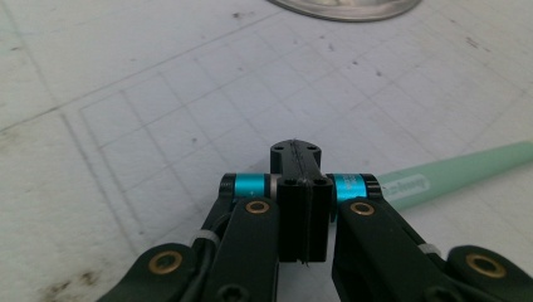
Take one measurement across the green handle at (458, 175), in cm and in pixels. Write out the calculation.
Real size ≈ 1.4 cm
Edges: (454, 158), (461, 187)
Apparent size = √((461 - 454)² + (187 - 158)²) = 30 px
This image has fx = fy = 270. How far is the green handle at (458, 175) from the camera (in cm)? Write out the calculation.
Depth = focal length × real size / apparent size = 270 × 1.4 / 30 = 12.6 cm
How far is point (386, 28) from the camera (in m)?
0.170
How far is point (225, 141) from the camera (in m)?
0.122
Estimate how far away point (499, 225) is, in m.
0.113
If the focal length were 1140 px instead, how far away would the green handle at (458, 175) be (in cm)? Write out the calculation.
Depth = focal length × real size / apparent size = 1140 × 1.4 / 30 = 53.2 cm
